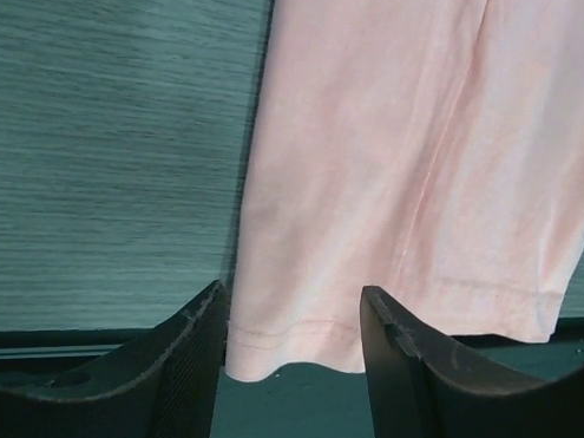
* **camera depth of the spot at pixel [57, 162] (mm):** 172
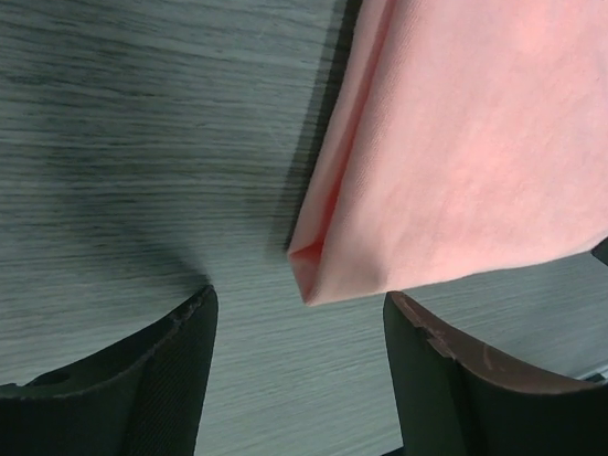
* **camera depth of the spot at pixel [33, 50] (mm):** 92
